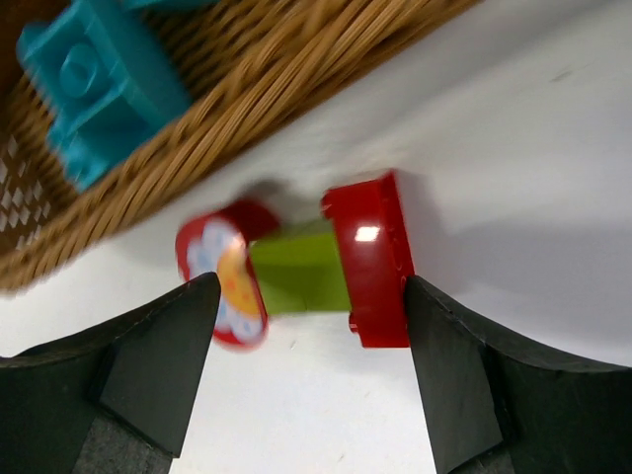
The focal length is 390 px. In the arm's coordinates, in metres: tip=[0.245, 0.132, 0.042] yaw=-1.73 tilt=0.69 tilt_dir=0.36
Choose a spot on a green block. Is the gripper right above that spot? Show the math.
Green block: at (297, 266)
Where the gripper would land: (311, 282)
Error right in the picture ≈ -0.006 m
Error up in the picture ≈ 0.006 m
Picture right, in the arm's axes = (cos(yaw), sin(yaw)) = (cos(-1.73), sin(-1.73)) = (-0.159, -0.987)
Picture up, in the arm's axes = (-sin(yaw), cos(yaw)) = (0.987, -0.159)
Move = error right × picture right + error up × picture up = -0.006 × (-0.159, -0.987) + 0.006 × (0.987, -0.159) = (0.007, 0.005) m
New position = tip + move = (0.245, 0.132) + (0.007, 0.005) = (0.252, 0.137) m
Distance to move = √(0.007² + 0.005²) = 0.009 m
Lined up (within 0.02 m)? 0.009 < 0.02, so yes
